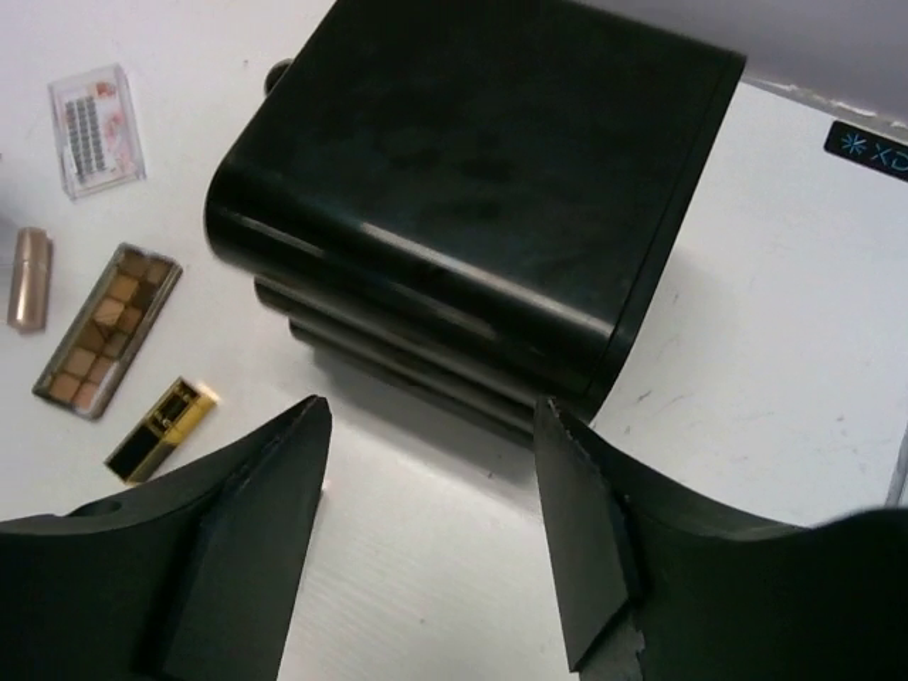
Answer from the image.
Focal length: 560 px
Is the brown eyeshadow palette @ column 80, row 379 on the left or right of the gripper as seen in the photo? left
